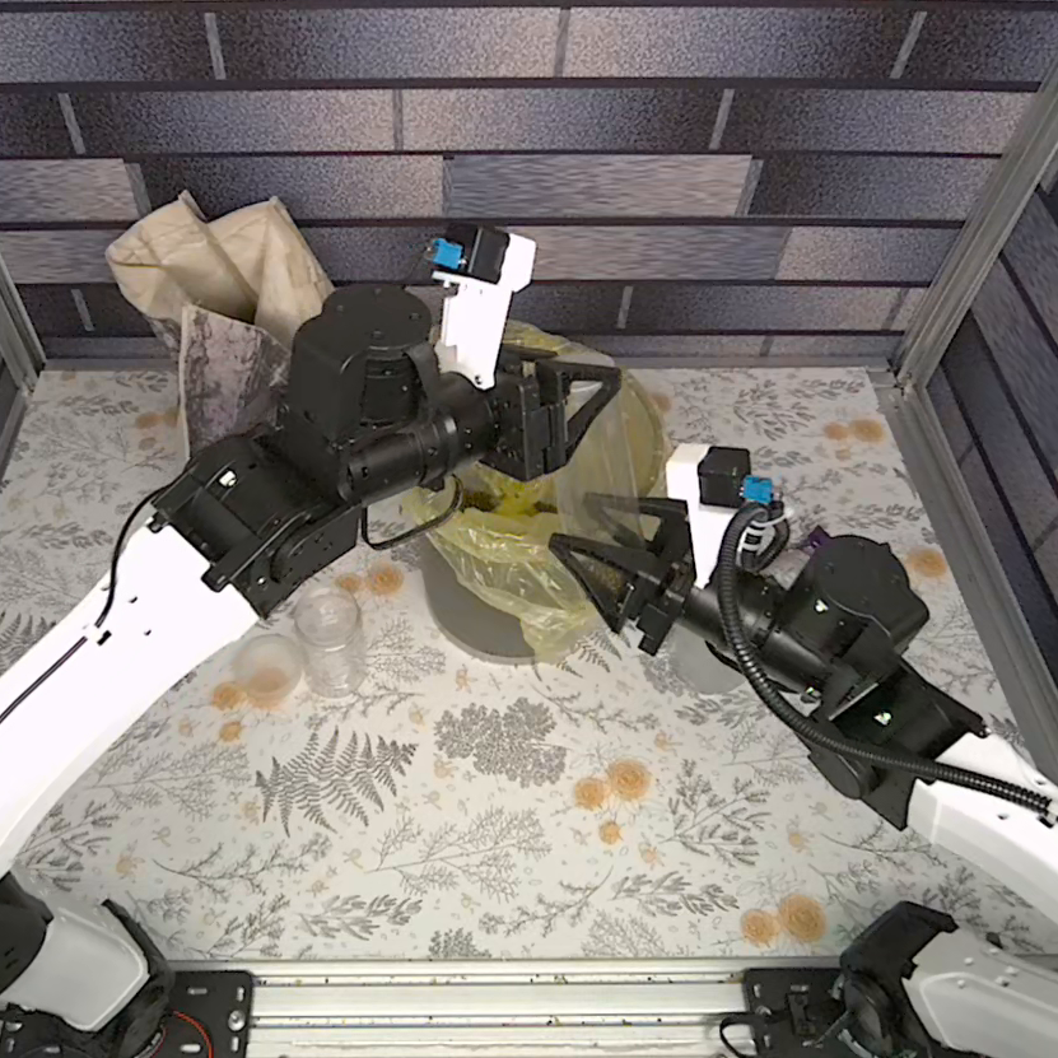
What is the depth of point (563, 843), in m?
0.847
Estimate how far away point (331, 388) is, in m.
0.444
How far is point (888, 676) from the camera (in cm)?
61.6
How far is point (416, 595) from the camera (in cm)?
100.1
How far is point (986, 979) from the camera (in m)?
0.595
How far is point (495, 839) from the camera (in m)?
0.850
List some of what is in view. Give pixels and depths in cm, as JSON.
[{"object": "small clear bean jar", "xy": [336, 660], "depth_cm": 93.9}, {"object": "aluminium base rail", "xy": [893, 1001], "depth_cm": 65.5}]
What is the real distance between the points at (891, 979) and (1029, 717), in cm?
43.0
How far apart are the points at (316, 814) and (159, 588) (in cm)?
50.5
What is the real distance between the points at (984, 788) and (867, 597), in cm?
11.7
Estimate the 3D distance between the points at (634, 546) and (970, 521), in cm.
67.3
